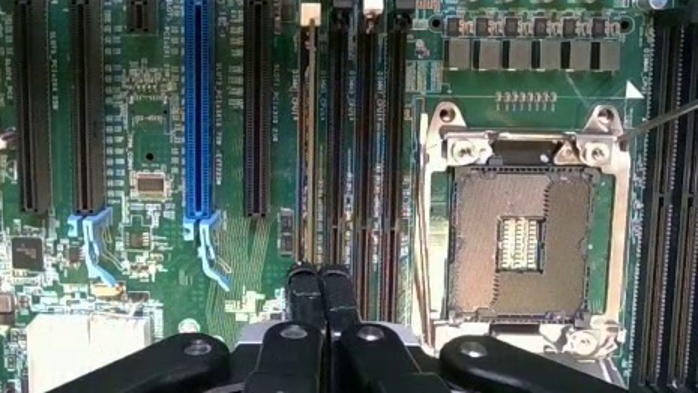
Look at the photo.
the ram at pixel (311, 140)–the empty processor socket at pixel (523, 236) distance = 8.5 centimeters
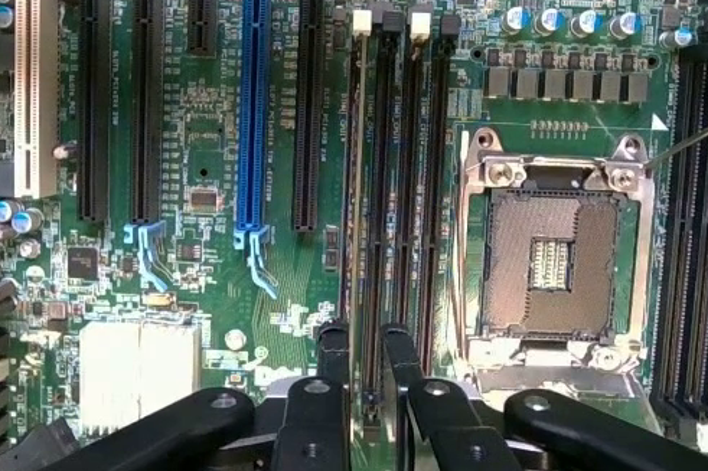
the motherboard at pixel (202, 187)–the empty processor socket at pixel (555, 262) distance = 13.9 centimeters
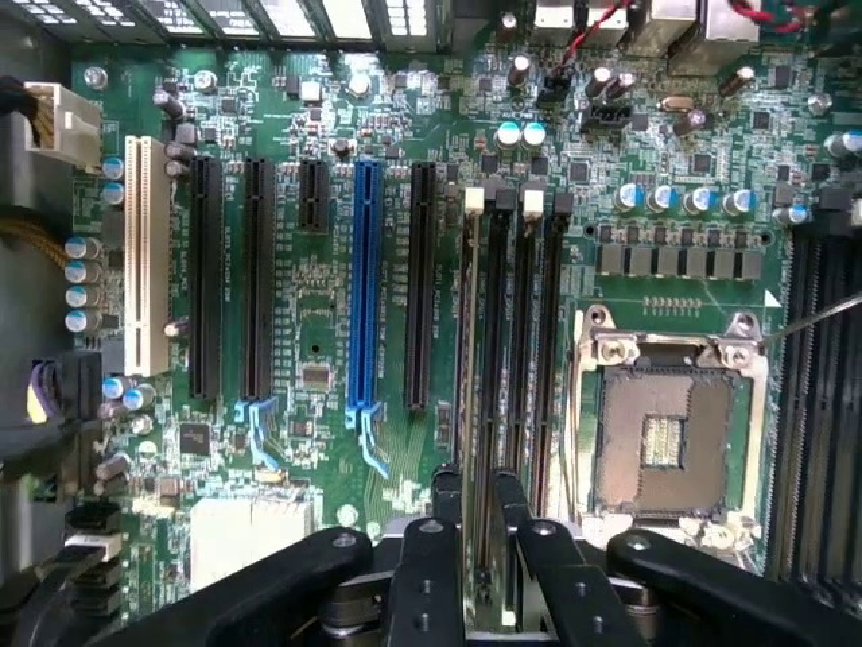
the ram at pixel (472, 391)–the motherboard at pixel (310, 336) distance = 6.5 centimeters
